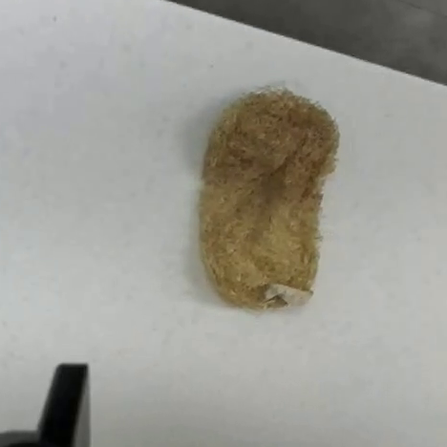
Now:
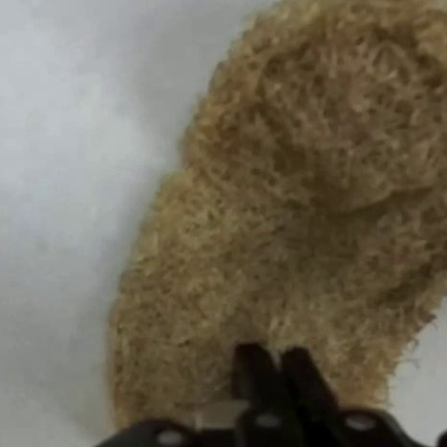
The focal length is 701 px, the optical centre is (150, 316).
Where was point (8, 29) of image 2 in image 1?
[82, 291]
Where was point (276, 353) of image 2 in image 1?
moved
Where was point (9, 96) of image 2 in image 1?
[90, 311]
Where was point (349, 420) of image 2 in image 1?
on the gripper
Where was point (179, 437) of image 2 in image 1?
on the gripper
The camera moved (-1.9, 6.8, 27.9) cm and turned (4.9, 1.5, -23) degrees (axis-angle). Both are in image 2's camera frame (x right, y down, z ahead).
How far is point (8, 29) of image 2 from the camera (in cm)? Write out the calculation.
Same point in image 1: (82, 291)
Lens distortion: small
Corrected for the turn = (82, 291) rotated by (-4.9, -1.5, 23) degrees = (67, 321)
Parallax in y = 321 - 29 = 292 px
Pixels from centre = 321 - 316 = 5 px
Depth = (focal length * move down - pixels from centre * move ahead) / parallax = (701 * 6.8 - 5 * 27.9) / 292 = (4766.8 - 139.5) / 292 = 4627.3 / 292 = 15.8 cm
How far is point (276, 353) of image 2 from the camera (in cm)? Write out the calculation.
Same point in image 1: it moved, so can't triangulate
Depth by eye ≈ 17.1 cm
